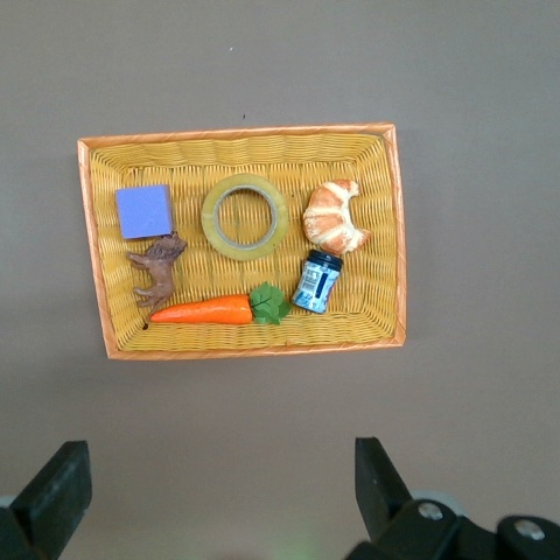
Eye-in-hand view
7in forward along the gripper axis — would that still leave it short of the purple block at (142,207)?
Yes
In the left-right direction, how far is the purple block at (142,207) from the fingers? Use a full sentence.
In the left-right direction, the purple block at (142,207) is displaced from the claw by 121mm to the left.
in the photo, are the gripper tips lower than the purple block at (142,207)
Yes.
